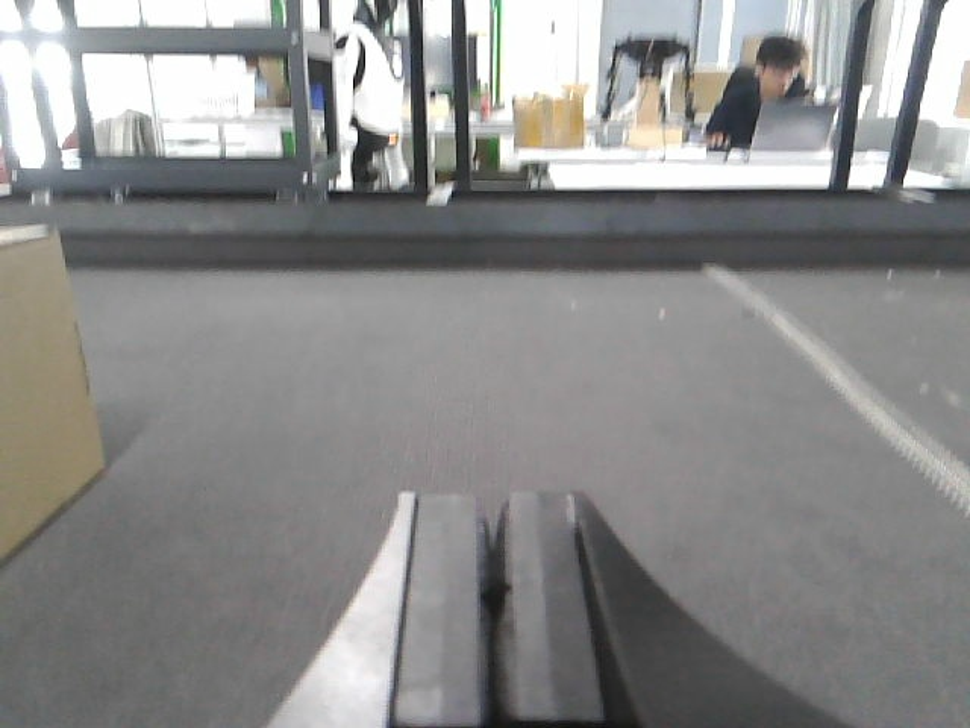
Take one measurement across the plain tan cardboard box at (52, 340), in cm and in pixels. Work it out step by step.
Real span ≈ 15.9 cm
Edge pixels: (52, 232), (52, 514)
Apparent span = 514 − 232 = 282 px
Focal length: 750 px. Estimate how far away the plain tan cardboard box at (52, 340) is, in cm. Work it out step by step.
Depth = focal length × real span ÷ apparent span = 750 × 15.9 ÷ 282 = 42.3 cm
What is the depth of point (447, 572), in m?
0.092
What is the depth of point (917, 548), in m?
0.392
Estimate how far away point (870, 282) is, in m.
0.885
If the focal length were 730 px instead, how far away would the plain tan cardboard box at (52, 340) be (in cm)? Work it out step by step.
Depth = focal length × real span ÷ apparent span = 730 × 15.9 ÷ 282 = 41.2 cm
